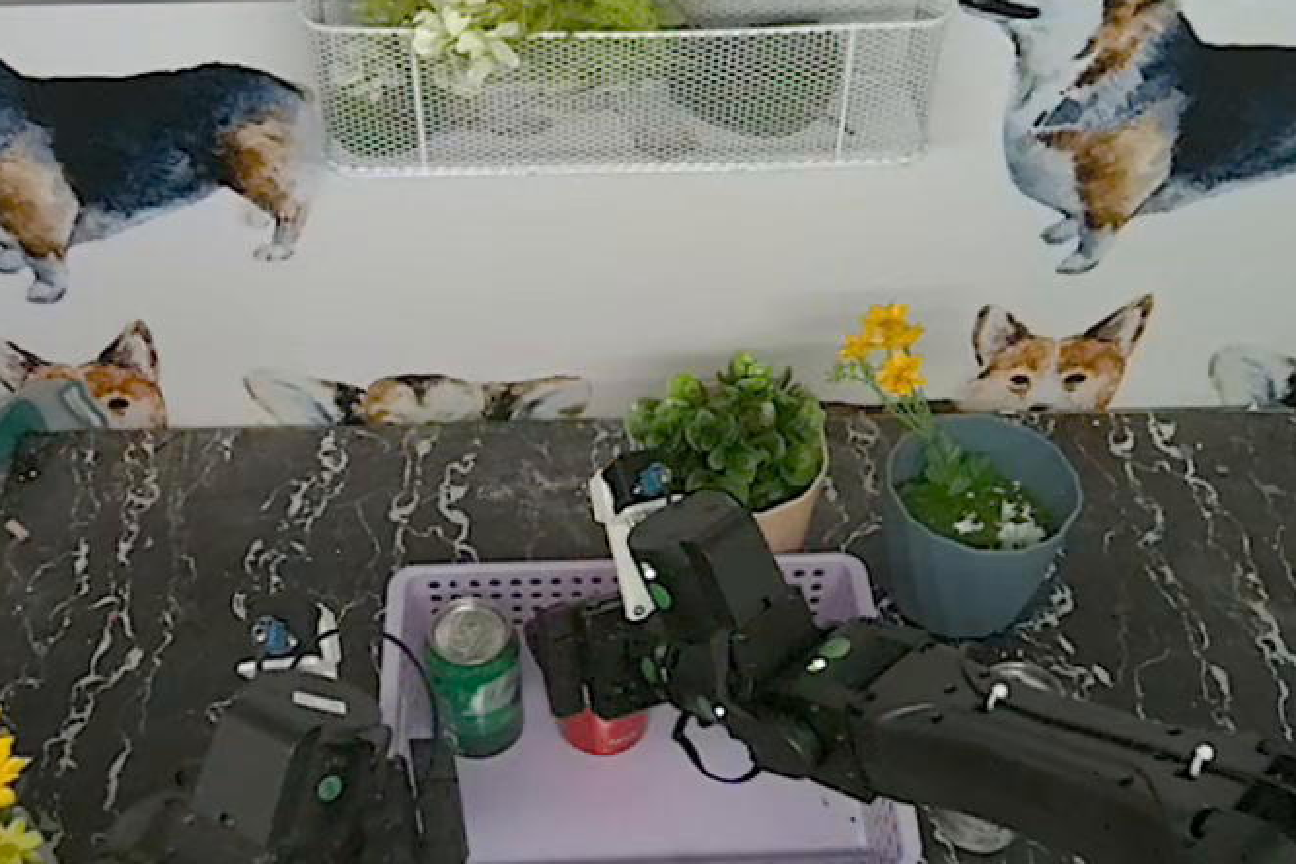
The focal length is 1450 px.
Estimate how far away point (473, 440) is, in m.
1.242
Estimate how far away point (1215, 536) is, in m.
1.169
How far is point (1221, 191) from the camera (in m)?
1.118
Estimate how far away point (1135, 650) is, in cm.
109.6
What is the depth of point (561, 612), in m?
0.836
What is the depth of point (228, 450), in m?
1.238
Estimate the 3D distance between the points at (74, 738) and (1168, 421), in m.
0.924
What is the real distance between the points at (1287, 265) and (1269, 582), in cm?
25.6
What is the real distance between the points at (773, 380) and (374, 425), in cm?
37.9
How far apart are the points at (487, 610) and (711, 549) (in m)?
0.294
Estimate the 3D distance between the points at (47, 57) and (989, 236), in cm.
70.8
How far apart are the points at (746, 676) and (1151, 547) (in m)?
0.579
